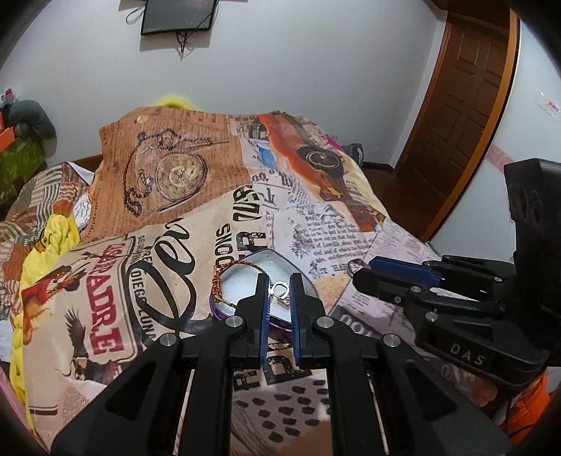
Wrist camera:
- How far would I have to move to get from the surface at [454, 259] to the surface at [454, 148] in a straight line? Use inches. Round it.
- 75 inches
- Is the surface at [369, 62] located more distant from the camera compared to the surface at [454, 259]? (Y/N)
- Y
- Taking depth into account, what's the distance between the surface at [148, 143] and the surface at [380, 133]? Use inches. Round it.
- 77 inches
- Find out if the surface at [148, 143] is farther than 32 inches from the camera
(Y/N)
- N
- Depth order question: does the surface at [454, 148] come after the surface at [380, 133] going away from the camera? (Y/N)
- N
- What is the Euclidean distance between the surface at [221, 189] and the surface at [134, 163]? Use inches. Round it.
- 9 inches
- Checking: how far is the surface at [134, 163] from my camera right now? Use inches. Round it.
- 16 inches
